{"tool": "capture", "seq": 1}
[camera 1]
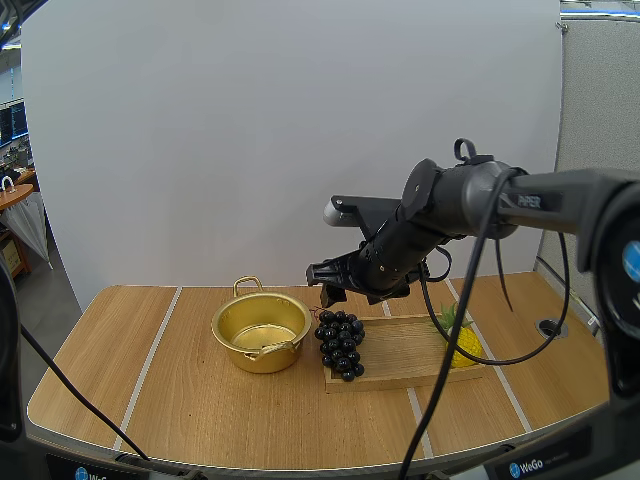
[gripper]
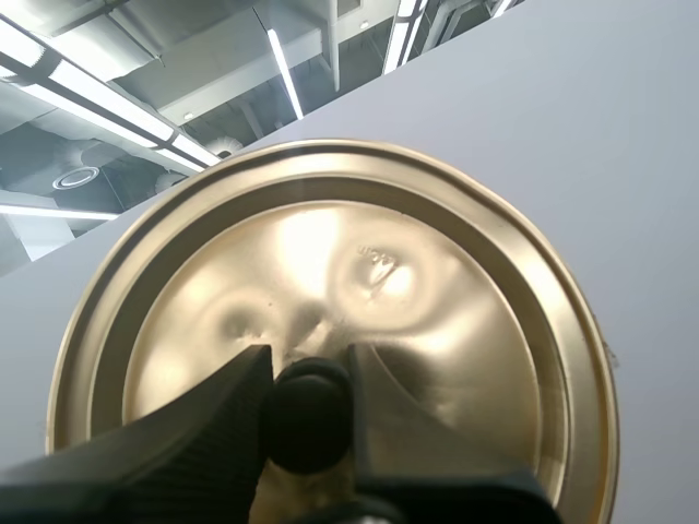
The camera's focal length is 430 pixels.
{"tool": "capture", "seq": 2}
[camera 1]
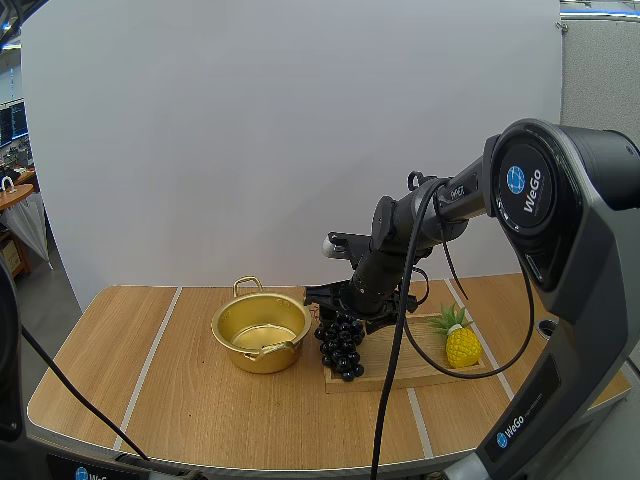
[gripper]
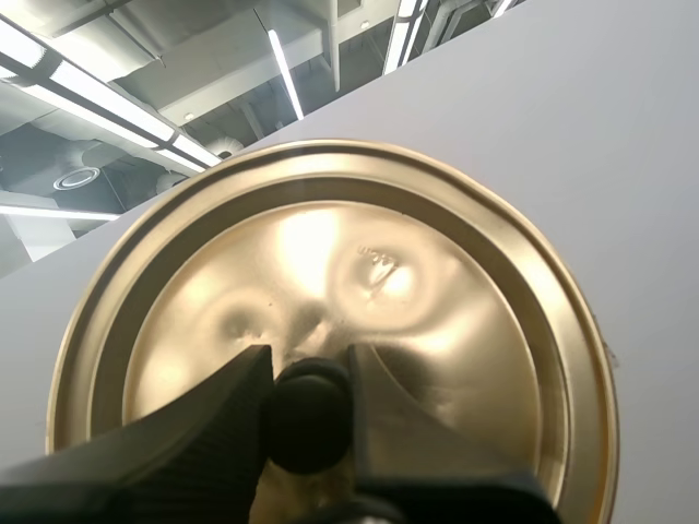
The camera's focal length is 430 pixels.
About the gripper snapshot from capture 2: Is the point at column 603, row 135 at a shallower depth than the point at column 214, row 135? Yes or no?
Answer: yes
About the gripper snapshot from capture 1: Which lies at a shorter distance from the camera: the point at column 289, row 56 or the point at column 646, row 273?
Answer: the point at column 646, row 273
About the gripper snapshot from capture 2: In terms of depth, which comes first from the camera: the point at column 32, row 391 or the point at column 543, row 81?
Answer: the point at column 32, row 391
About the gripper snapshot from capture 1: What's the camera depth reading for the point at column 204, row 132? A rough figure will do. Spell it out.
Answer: two thousand sixty-nine millimetres
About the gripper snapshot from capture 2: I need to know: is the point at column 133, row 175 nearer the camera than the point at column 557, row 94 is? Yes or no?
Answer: no
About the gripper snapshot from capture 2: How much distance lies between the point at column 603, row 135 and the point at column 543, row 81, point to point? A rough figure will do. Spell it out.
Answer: sixty-seven millimetres
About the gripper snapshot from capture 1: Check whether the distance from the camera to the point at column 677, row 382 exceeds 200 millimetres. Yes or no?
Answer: yes
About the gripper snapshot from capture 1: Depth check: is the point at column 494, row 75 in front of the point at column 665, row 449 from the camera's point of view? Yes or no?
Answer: no
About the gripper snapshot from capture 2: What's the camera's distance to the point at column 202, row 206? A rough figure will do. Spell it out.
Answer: one hundred fifty-five millimetres
